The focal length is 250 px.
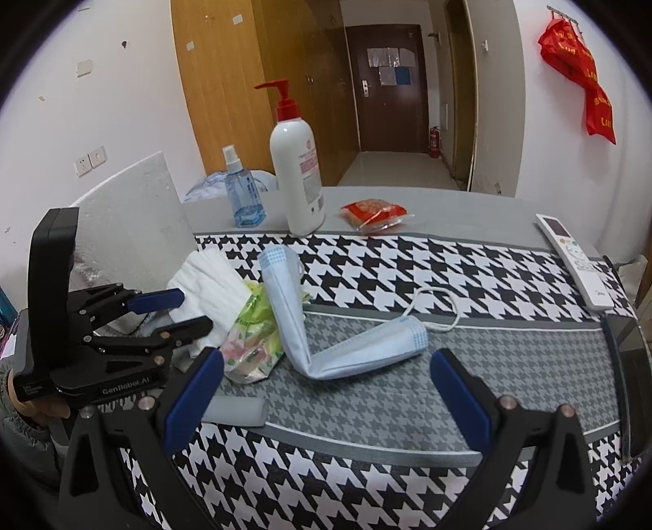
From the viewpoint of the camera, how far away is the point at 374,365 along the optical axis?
0.150 m

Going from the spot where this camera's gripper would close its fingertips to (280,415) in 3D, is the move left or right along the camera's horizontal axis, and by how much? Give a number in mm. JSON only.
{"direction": "left", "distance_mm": 33}

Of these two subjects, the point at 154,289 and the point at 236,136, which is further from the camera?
the point at 236,136

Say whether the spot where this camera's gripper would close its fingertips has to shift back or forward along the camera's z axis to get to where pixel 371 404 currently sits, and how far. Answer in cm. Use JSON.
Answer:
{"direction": "forward", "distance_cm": 2.1}

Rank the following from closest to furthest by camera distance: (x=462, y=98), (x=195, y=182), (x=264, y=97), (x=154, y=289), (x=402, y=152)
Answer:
(x=154, y=289) < (x=264, y=97) < (x=195, y=182) < (x=462, y=98) < (x=402, y=152)

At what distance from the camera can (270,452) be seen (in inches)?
5.15

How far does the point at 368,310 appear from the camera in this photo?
0.697ft

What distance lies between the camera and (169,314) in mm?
230

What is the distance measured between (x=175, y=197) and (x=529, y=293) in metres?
0.435

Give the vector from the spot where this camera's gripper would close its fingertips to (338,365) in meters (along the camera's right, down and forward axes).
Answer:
(0.006, 0.016, 0.013)

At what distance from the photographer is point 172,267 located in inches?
11.27

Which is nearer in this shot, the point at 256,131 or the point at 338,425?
the point at 338,425

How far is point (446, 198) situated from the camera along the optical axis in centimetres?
35.6

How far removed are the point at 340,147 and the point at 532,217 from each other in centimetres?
254.1

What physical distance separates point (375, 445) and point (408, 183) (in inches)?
100.19

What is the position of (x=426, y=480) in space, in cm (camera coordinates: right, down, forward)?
(6.0, 12.1, 10.3)

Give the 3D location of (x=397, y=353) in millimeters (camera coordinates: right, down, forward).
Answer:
(47, 50, 154)

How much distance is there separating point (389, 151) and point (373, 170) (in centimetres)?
96.9

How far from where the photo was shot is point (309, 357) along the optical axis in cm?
14.3

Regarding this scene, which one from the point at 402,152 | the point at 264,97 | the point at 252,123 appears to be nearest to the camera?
the point at 264,97

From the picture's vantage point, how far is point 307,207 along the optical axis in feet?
0.974

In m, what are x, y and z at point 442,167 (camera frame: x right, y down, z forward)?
(1.435, -1.348, 2.630)

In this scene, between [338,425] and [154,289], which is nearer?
[338,425]

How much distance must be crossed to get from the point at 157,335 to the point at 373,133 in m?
3.816

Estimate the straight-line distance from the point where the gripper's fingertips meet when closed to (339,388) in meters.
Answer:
0.054

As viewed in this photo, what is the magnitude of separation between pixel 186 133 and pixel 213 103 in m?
0.262

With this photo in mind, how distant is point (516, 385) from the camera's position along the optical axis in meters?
0.133
